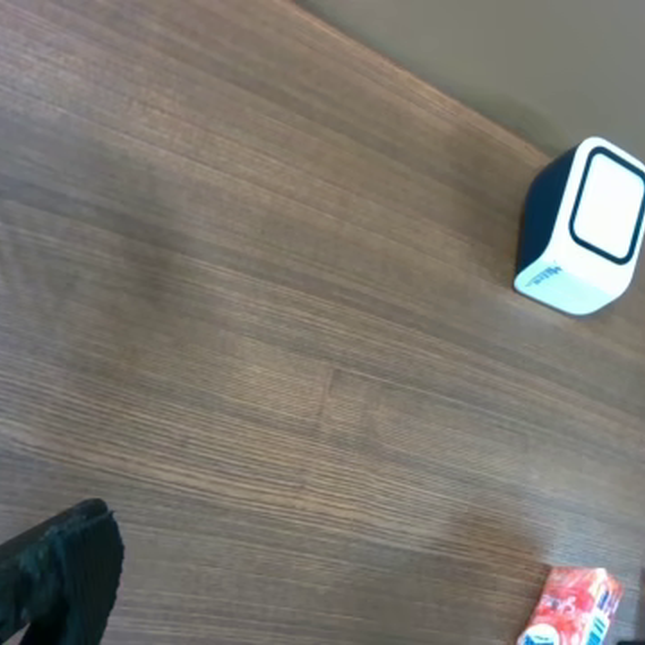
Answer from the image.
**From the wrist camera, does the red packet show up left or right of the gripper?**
right

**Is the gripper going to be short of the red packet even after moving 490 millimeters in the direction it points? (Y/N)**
N

